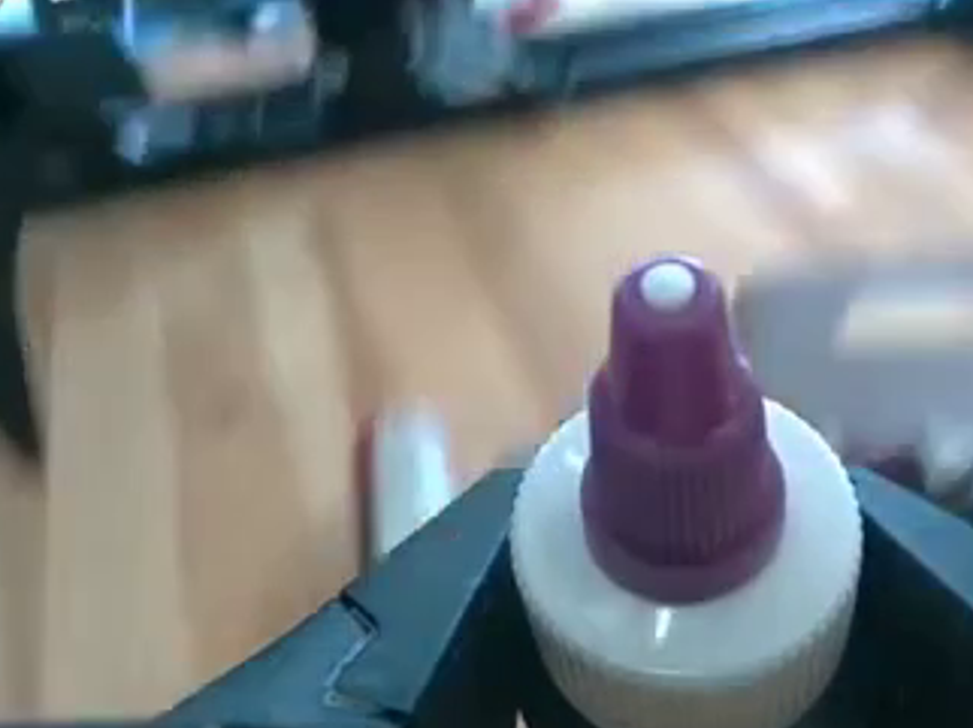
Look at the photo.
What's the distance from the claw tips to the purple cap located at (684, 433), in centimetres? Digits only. 3.9
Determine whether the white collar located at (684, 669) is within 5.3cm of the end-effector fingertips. Yes.
